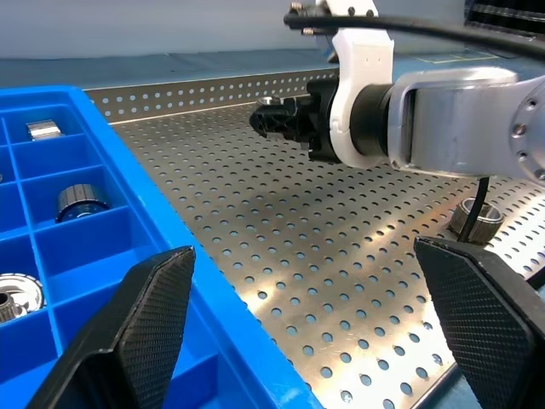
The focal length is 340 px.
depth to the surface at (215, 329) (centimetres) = 12.7
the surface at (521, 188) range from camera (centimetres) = 37.1
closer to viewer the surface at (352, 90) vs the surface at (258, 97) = surface at (352, 90)
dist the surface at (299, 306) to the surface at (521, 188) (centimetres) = 31.7
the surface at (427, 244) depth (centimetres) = 10.1
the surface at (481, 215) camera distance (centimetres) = 28.6
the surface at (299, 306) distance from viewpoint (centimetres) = 21.5
